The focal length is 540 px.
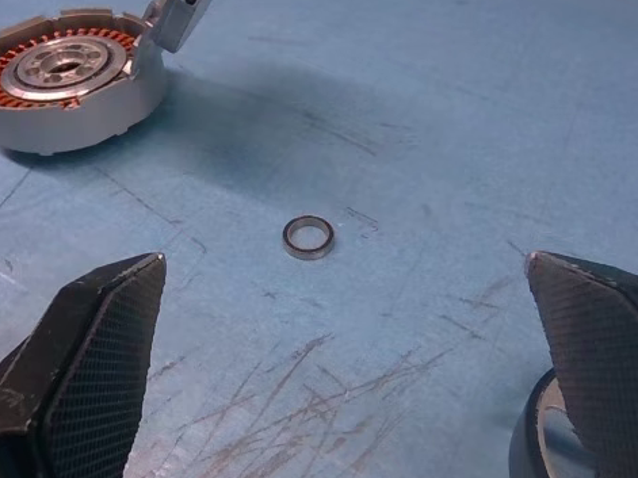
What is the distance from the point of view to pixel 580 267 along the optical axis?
0.093 m

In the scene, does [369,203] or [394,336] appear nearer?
[394,336]

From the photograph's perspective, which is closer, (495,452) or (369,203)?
(495,452)

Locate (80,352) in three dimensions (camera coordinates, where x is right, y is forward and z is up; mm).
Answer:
(-31, 68, -15)

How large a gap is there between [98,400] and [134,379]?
1.5cm

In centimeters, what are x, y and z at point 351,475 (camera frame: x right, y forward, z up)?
(0.9, 16.4, -7.1)

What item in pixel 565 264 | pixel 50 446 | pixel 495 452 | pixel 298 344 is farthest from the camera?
pixel 298 344

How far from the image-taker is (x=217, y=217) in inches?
9.15

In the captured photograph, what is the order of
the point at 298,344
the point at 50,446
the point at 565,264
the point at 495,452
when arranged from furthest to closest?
the point at 298,344, the point at 495,452, the point at 565,264, the point at 50,446

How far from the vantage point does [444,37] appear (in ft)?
1.063

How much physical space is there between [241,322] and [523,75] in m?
0.210

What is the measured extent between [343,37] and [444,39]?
0.201ft

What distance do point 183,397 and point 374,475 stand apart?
66 millimetres

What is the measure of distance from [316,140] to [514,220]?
9.9 cm

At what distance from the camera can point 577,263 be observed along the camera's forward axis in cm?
9.5

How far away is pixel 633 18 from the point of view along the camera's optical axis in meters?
0.332

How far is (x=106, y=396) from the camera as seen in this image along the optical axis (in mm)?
75

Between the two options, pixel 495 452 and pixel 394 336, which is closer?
pixel 495 452

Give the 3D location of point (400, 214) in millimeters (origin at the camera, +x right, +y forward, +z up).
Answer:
(34, 231, 11)

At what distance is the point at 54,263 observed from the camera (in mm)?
218

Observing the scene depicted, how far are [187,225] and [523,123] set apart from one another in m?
0.171

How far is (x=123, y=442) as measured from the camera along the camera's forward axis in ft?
0.269

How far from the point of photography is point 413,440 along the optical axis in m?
0.171
